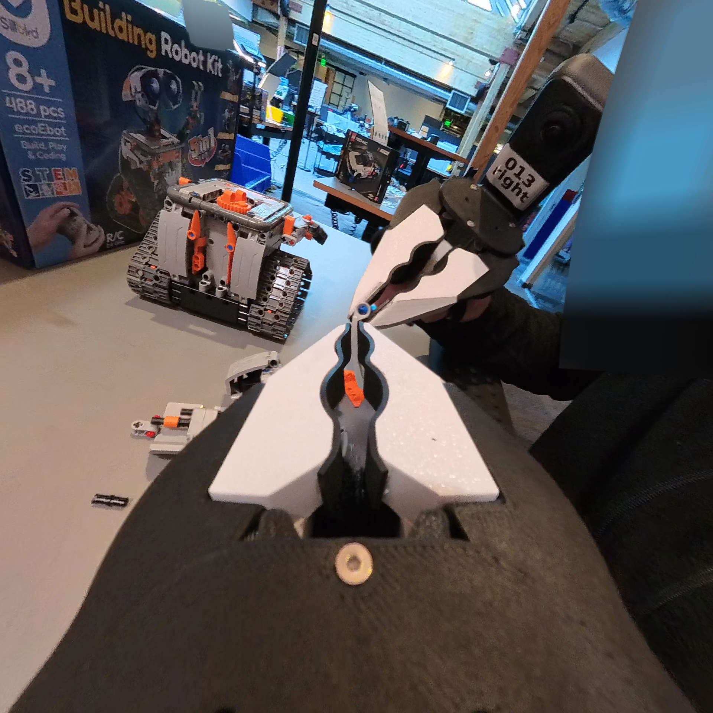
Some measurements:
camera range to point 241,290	0.278 metres
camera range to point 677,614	0.153 metres
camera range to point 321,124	4.892 metres
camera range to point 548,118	0.169 metres
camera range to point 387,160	1.559 metres
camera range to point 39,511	0.156 metres
